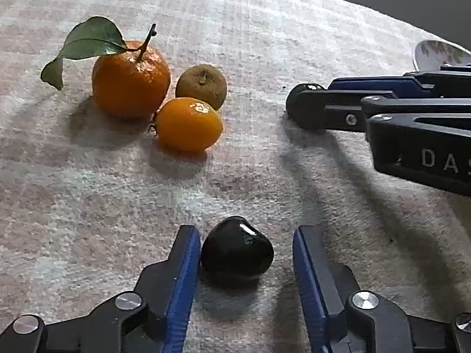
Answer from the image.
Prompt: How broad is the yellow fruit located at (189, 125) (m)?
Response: ~0.029 m

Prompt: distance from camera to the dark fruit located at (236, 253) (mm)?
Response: ~113 mm

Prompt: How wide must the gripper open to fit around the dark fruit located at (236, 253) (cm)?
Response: ~2.3 cm

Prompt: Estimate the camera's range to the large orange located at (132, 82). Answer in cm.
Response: ~14.4 cm

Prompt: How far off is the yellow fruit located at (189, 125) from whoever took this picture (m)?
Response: ~0.146 m

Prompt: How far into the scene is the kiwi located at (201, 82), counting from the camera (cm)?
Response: ~16.3 cm

